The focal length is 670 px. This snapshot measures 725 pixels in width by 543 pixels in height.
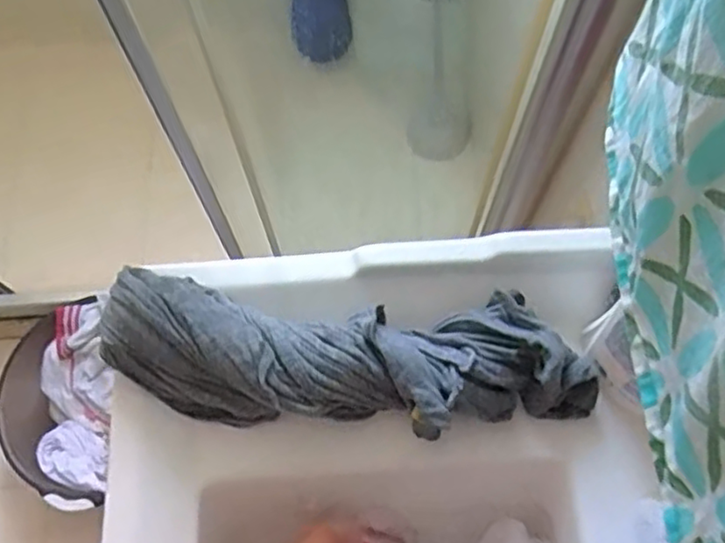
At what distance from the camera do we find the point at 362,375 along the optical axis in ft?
1.576

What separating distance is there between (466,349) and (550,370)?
0.204 feet

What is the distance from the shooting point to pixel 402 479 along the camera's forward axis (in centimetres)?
52.8

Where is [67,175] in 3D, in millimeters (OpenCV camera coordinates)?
(-756, -246, 1721)

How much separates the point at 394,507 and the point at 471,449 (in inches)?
3.52

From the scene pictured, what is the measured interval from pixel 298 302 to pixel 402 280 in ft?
0.285

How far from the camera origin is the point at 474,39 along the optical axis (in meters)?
1.316

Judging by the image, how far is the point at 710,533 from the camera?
0.238m

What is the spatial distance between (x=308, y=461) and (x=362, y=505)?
2.42 inches

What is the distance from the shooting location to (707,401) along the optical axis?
228 mm

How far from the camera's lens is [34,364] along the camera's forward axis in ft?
4.255

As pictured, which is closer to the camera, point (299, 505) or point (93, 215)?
point (299, 505)

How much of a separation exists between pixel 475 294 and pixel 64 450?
963mm

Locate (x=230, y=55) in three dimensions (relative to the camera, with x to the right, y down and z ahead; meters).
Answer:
(-0.275, -0.450, 1.398)

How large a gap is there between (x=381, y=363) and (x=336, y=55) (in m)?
1.271

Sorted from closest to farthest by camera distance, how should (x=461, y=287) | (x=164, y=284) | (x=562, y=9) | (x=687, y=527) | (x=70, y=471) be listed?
(x=687, y=527) → (x=164, y=284) → (x=461, y=287) → (x=562, y=9) → (x=70, y=471)

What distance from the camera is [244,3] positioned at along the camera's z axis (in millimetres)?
1360

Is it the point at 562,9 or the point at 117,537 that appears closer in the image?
the point at 117,537

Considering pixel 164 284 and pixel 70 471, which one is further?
pixel 70 471

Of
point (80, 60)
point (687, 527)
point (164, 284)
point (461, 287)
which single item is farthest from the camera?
point (80, 60)

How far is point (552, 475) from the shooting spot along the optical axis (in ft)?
1.680

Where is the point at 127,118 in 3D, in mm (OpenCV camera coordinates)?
(-603, -392, 1720)

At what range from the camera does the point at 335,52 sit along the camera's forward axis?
1597mm
